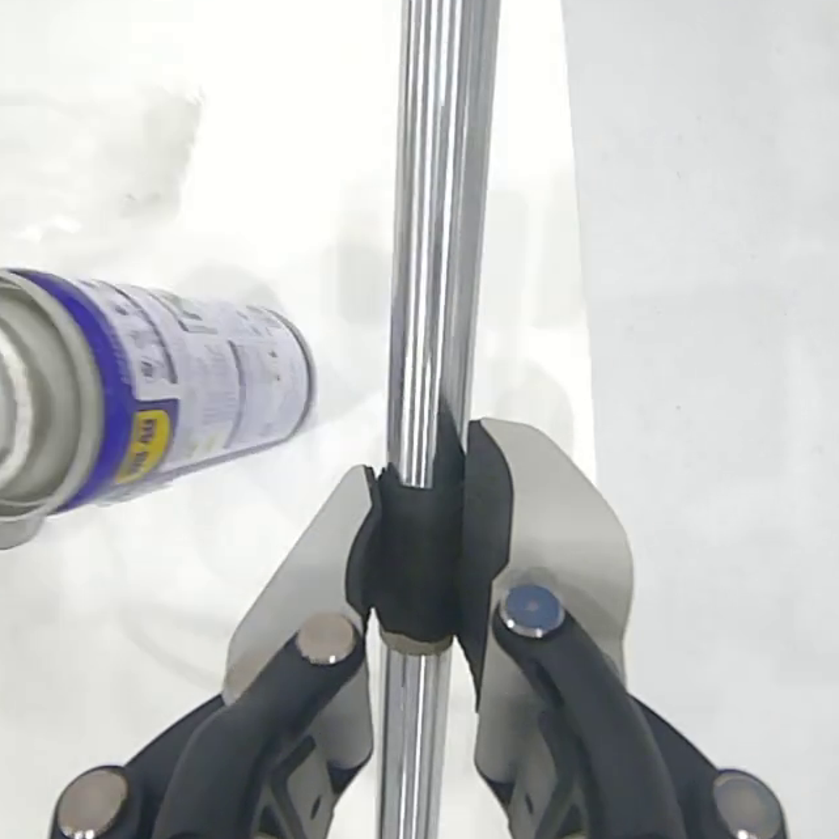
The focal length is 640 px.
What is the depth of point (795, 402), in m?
0.718
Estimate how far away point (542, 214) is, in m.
0.173
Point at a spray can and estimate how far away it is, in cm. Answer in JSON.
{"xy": [38, 395], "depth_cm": 9.8}
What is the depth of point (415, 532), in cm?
11.8
